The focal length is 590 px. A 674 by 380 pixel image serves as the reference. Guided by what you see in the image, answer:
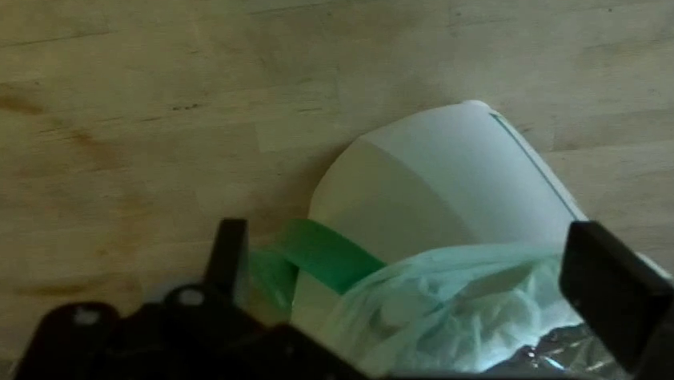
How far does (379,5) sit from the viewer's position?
33.4 cm

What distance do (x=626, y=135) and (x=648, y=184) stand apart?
0.046m

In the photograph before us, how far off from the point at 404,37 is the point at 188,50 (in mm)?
129

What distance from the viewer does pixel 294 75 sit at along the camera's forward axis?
0.357 meters

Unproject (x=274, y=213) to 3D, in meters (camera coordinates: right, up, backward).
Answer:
(-0.045, -0.017, -0.417)

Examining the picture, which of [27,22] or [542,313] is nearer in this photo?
[542,313]

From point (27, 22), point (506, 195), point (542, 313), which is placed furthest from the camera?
point (27, 22)

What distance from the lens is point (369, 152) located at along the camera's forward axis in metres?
0.351

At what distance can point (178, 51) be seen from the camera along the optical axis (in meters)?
0.346

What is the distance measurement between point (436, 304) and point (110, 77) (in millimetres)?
262

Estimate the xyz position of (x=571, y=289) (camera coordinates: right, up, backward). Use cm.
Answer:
(6.1, -2.6, -16.1)

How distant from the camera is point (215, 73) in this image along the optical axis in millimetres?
355

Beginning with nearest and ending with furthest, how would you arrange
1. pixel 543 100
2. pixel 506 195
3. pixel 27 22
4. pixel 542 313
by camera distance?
pixel 542 313
pixel 506 195
pixel 27 22
pixel 543 100

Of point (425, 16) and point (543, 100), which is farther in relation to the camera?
point (543, 100)

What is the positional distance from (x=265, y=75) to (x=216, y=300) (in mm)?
261

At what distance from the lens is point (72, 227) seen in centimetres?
42.1

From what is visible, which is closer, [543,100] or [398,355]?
[398,355]

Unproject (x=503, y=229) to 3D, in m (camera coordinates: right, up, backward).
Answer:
(0.069, -0.017, -0.254)

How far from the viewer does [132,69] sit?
0.352 metres

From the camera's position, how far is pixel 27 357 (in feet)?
0.308

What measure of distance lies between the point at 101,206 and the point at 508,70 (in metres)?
0.289

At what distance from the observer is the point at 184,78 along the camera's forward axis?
0.357 m

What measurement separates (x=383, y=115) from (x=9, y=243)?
296 mm
